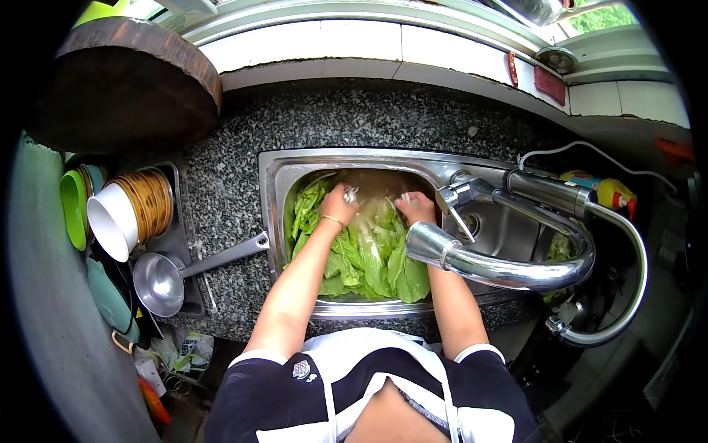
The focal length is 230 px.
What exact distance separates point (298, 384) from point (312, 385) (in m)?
0.017

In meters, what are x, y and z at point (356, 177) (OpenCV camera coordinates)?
(-0.004, -0.121, 0.516)

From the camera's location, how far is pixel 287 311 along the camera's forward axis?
0.332 m

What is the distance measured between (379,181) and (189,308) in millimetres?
585

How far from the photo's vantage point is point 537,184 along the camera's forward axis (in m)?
0.319

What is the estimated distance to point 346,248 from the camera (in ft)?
1.701

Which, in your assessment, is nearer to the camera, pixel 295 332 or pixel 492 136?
pixel 295 332

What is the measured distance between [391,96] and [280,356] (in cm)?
44.8

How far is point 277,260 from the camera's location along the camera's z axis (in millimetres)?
455

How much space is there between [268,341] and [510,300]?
0.611 meters

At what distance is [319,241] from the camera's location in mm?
414

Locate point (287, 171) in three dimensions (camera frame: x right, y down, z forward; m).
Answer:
(-0.136, -0.112, 0.411)

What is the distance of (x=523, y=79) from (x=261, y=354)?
0.539m

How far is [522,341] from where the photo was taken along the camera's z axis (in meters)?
0.752

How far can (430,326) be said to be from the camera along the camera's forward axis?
0.524 m

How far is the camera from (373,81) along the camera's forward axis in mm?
298

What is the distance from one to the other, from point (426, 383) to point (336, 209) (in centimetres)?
35.8

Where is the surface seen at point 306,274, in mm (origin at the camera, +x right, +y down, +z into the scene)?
(-89, 76, 382)

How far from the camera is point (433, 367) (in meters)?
0.241
